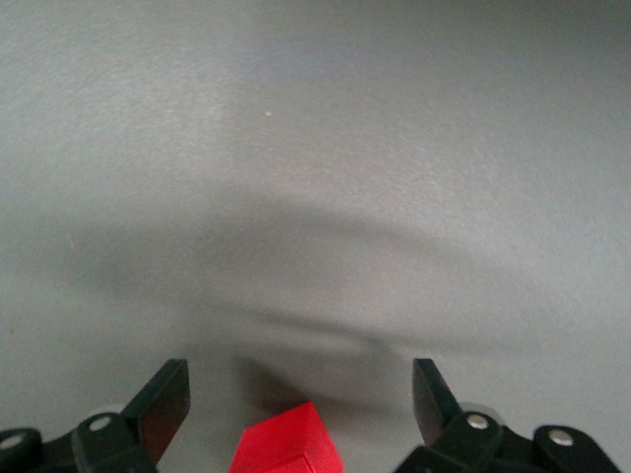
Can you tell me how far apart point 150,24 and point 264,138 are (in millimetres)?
70

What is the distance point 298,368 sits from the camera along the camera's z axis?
17.5cm

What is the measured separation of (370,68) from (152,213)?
11.5 cm

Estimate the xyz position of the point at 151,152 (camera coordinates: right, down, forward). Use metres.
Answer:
(-0.074, -0.038, 0.168)

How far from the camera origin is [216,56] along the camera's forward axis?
0.17m

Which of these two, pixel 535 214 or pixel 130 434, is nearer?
pixel 130 434

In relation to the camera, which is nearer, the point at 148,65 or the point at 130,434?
the point at 130,434

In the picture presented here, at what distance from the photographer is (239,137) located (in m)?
0.17

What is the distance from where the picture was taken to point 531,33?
161 mm

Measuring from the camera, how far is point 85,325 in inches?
6.91

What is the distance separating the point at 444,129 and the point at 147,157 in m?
0.13

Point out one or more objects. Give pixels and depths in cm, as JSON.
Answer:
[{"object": "red cube", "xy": [291, 445], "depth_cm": 14.4}]

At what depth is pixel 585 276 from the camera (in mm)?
169

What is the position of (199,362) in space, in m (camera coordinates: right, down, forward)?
(-0.055, 0.057, 0.176)

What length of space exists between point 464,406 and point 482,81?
145 mm

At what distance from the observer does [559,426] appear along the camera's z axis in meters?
0.10

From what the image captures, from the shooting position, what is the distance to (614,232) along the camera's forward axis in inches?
6.58
